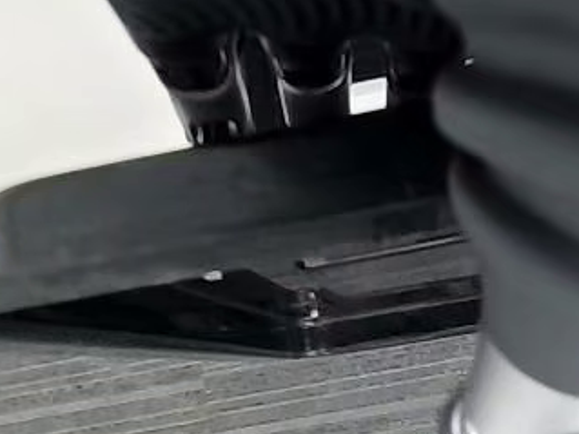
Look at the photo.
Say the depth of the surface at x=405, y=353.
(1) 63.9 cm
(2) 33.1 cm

(1)

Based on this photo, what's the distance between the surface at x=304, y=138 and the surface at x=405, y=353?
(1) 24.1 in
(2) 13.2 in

(1)

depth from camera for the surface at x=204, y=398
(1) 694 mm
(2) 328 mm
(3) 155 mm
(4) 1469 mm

(1)

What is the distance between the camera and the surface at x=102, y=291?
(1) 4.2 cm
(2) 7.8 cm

(2)

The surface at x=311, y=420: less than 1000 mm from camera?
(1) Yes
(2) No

(1)

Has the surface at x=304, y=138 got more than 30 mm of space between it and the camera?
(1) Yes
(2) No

(1)

